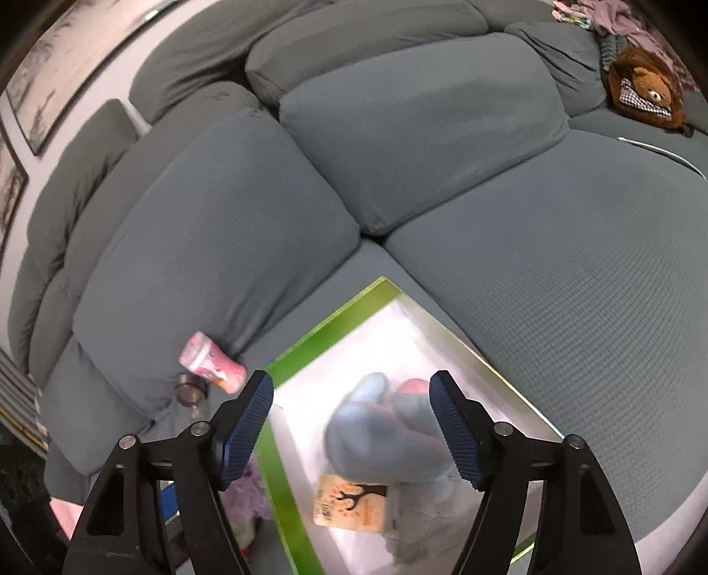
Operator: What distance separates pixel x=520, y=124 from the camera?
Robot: Its depth is about 41 centimeters.
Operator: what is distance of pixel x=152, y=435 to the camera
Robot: Around 50 centimeters.
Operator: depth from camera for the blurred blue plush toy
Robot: Estimated at 16 centimeters.
